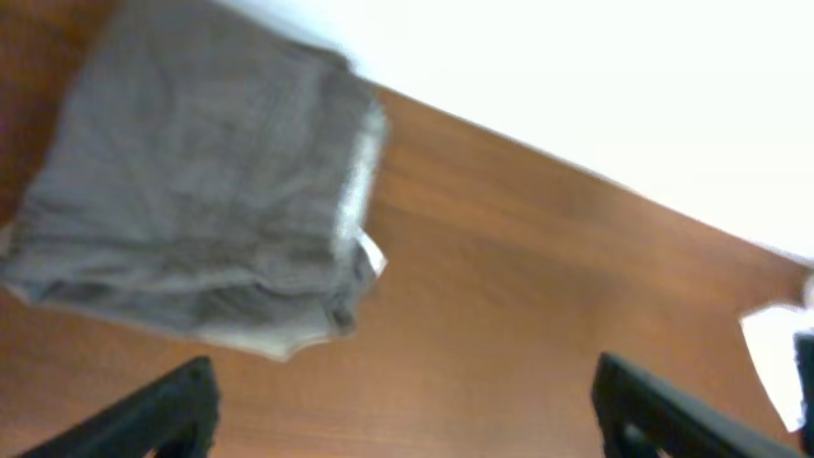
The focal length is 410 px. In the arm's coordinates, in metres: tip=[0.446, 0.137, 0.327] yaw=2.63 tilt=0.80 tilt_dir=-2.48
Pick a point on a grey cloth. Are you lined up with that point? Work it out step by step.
Grey cloth: at (191, 218)
Where the gripper would land if it went straight down: (282, 349)
Gap right in the picture ≈ -0.086 m
Gap up in the picture ≈ 0.108 m
Picture right, in the arm's axes = (cos(yaw), sin(yaw)) = (cos(2.63), sin(2.63)) = (-0.872, 0.490)
Picture up, in the arm's axes = (-sin(yaw), cos(yaw)) = (-0.490, -0.872)
Move = gap right × picture right + gap up × picture up = -0.086 × (-0.872, 0.490) + 0.108 × (-0.490, -0.872) = (0.022, -0.136) m
New position = tip + move = (0.446, 0.137) + (0.022, -0.136) = (0.468, 0.001) m
Length of the move = √(0.022² + (-0.136)²) = 0.138 m
Lined up (within 0.02 m)? 0.138 ≥ 0.02, so no
